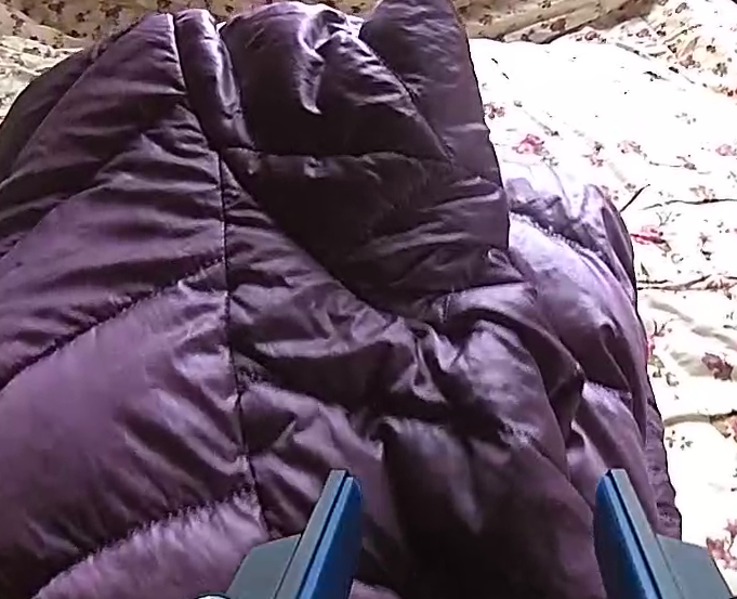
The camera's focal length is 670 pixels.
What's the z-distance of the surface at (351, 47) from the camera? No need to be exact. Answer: 8 inches
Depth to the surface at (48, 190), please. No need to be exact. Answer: 8 inches
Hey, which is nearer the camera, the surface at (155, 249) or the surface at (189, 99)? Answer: the surface at (155, 249)
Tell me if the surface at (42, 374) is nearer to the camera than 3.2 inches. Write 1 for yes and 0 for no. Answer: 0
